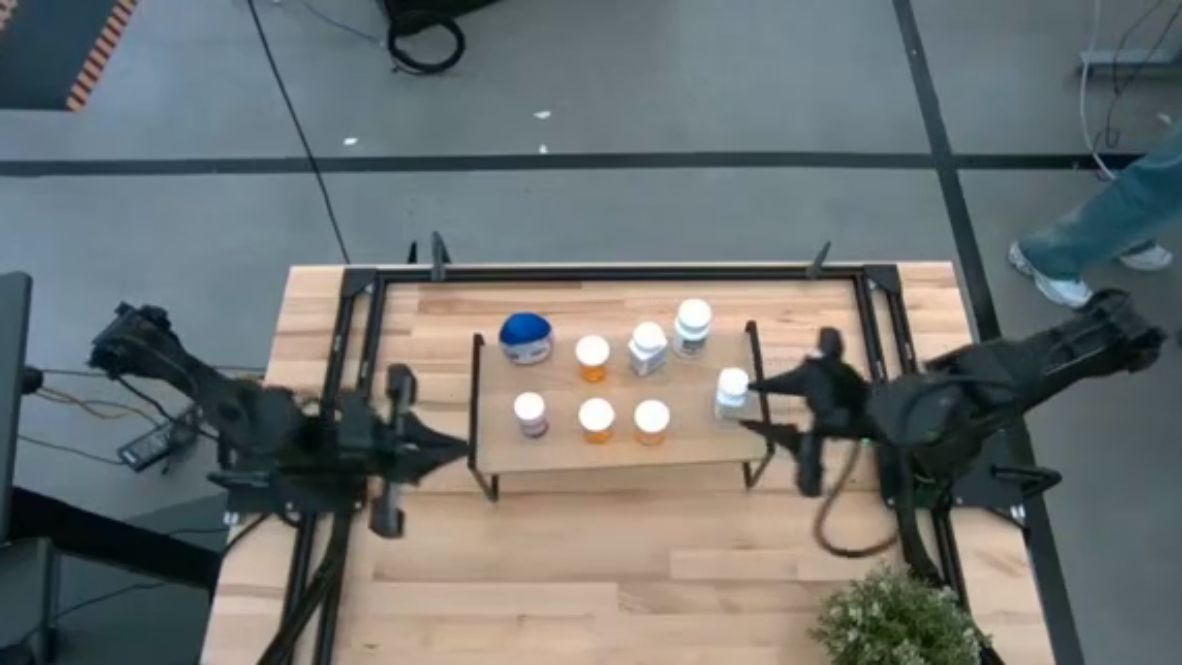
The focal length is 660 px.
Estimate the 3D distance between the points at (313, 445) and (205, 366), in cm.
17.0
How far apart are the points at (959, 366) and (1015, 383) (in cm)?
5.0
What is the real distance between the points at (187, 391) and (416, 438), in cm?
26.0
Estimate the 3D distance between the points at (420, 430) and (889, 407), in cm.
46.0
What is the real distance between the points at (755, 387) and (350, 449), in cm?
43.4
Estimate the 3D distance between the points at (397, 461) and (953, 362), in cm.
55.7
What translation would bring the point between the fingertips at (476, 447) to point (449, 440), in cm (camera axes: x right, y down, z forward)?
-2.7, -0.7, -0.7
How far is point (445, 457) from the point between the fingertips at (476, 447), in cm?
3.4
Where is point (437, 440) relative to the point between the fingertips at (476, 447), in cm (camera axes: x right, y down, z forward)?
-4.0, -0.7, -0.8
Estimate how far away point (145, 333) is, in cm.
73.5
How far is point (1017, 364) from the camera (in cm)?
62.8
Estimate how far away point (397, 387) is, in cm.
69.5
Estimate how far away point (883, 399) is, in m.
0.58
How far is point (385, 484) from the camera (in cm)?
67.9
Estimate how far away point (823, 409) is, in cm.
62.4
